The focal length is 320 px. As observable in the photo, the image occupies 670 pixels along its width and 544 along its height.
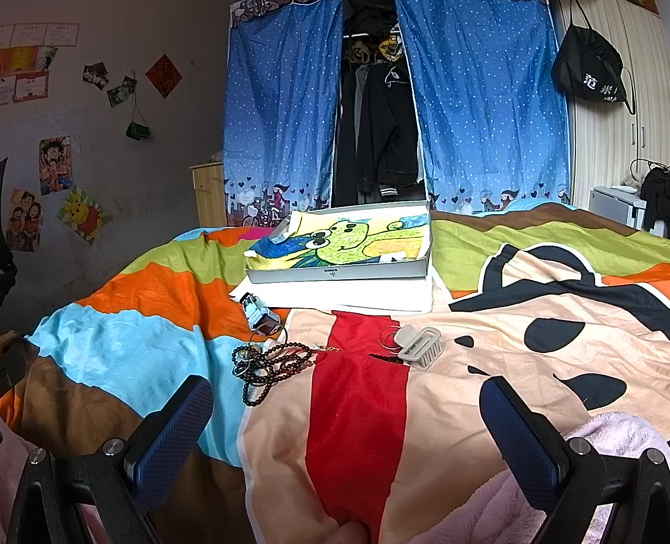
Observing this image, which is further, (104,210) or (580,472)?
(104,210)

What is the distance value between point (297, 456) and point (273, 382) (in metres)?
0.114

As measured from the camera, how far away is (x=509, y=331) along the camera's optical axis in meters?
0.402

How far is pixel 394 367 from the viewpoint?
0.367 m

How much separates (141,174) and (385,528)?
8.789 ft

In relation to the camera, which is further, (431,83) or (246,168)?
(246,168)

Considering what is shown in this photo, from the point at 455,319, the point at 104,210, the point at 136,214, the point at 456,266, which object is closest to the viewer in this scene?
the point at 455,319

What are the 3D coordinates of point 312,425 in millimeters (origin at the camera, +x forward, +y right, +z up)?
(296, -24, -155)

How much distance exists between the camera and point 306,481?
0.239m

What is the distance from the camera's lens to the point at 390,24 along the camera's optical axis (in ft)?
3.583

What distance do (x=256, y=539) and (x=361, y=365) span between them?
0.785ft

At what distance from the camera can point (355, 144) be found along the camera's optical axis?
52.37 inches

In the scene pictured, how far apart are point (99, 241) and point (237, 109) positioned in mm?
1389

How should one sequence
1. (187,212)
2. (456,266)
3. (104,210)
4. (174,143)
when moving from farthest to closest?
(187,212) → (174,143) → (104,210) → (456,266)

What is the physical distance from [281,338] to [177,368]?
17.5 cm

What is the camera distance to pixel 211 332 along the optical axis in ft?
1.553

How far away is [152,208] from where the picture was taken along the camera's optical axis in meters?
2.262

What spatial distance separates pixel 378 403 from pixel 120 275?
2.466 feet

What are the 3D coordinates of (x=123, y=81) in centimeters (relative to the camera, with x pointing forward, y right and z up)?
(171.3, -164.5, 149.5)

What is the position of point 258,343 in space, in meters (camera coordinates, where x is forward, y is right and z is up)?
(0.438, -0.110, -0.101)

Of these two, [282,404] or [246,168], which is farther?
[246,168]

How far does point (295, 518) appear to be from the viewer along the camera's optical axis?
7.88 inches

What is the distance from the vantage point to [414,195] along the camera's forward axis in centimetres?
147.6
